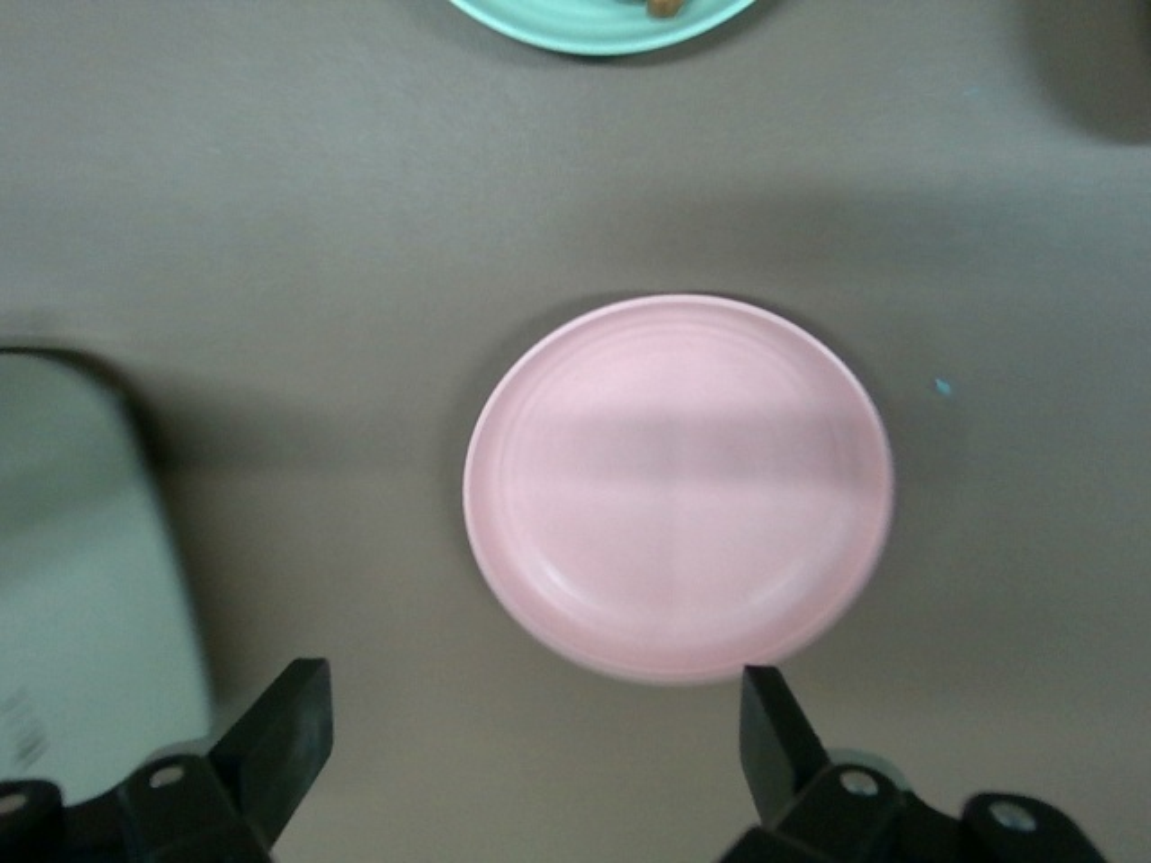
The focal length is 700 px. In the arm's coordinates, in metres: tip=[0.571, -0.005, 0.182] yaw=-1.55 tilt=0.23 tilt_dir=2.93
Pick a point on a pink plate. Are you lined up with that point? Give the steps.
Pink plate: at (680, 486)
Going straight down, the gripper lands at: (580, 446)
Error right in the picture ≈ 0.051 m
Error up in the picture ≈ -0.022 m
Picture right, in the arm's axes = (cos(yaw), sin(yaw)) = (cos(-1.55), sin(-1.55)) = (0.021, -1.000)
Picture up, in the arm's axes = (-sin(yaw), cos(yaw)) = (1.000, 0.021)
Move = error right × picture right + error up × picture up = 0.051 × (0.021, -1.000) + (-0.022) × (1.000, 0.021) = (-0.021, -0.051) m
Target = tip + move = (0.571, -0.005) + (-0.021, -0.051) = (0.550, -0.056) m
Length of the move = √((-0.021)² + (-0.051)²) = 0.055 m
Lined up (within 0.02 m)? 0.055 ≥ 0.02, so no
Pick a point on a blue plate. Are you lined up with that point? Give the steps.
Blue plate: at (601, 27)
Going straight down, the gripper lands at: (580, 446)
Error right in the picture ≈ 0.013 m
Error up in the picture ≈ 0.180 m
Picture right, in the arm's axes = (cos(yaw), sin(yaw)) = (cos(-1.55), sin(-1.55)) = (0.021, -1.000)
Picture up, in the arm's axes = (-sin(yaw), cos(yaw)) = (1.000, 0.021)
Move = error right × picture right + error up × picture up = 0.013 × (0.021, -1.000) + 0.180 × (1.000, 0.021) = (0.180, -0.009) m
Target = tip + move = (0.571, -0.005) + (0.180, -0.009) = (0.751, -0.014) m
Length of the move = √(0.180² + (-0.009)²) = 0.180 m
Lined up (within 0.02 m)? 0.180 ≥ 0.02, so no
